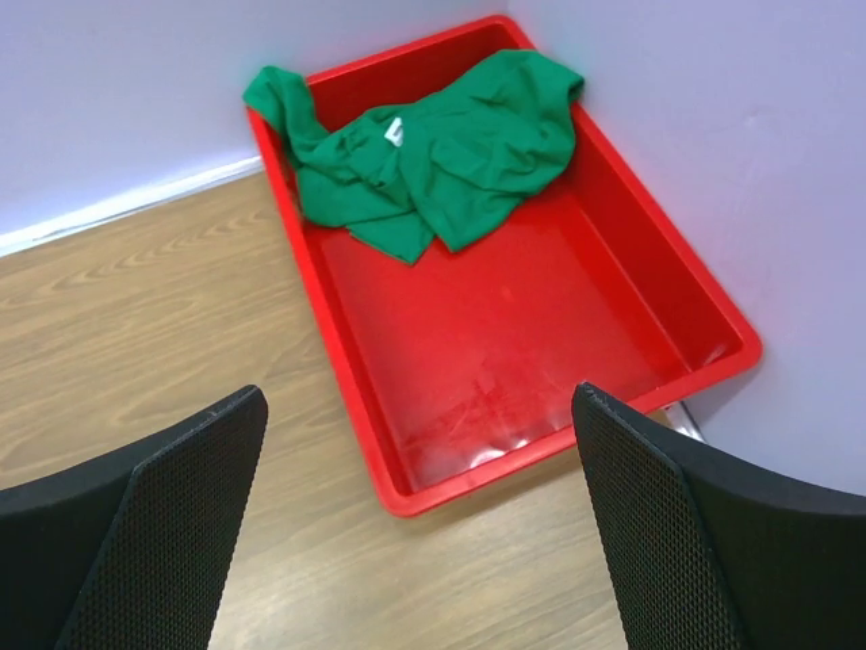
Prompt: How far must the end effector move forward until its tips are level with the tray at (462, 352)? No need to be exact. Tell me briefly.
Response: Close to 21 centimetres.

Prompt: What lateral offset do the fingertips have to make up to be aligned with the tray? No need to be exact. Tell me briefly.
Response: 3 centimetres right.

